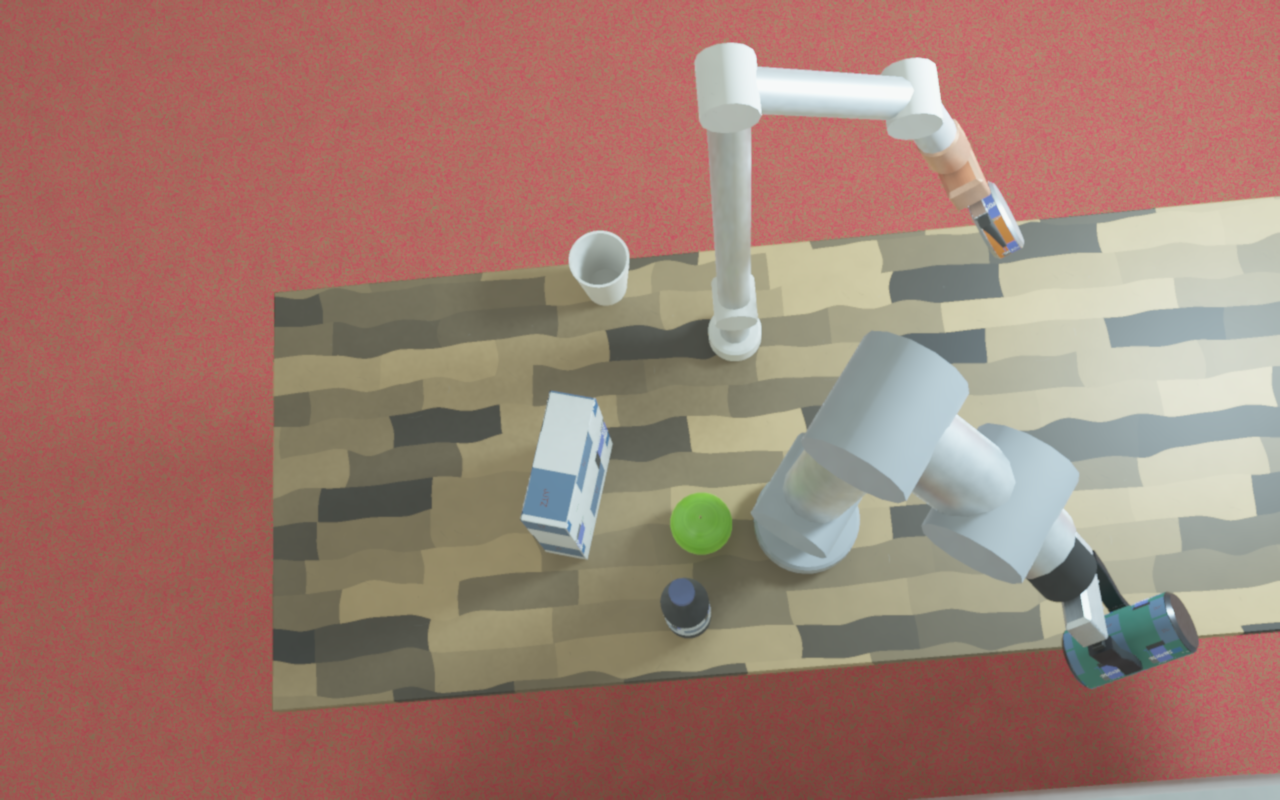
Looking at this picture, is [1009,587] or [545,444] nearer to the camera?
[545,444]

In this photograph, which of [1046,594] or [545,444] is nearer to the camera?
[1046,594]

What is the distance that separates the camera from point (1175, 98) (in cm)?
269.1

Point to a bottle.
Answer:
(686, 607)

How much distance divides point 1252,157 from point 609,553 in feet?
5.405

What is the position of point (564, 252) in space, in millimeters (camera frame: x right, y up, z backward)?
(-151, 296, -2693)

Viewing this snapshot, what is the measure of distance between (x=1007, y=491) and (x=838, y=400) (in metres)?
0.194

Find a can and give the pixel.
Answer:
[1139,635]

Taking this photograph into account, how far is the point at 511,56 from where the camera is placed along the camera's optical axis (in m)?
2.826

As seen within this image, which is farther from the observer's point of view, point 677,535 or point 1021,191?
point 1021,191

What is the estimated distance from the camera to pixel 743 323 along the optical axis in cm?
174.1

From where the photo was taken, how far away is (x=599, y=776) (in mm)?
2406

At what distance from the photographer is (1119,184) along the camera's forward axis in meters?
2.649

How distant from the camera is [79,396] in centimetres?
268.1

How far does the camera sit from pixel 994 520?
1.230 metres

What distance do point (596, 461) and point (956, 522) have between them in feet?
1.997

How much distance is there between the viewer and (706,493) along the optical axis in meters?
1.771

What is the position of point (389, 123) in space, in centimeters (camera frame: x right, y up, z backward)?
(-52.2, 57.7, -280.2)

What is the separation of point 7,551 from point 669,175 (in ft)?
4.894
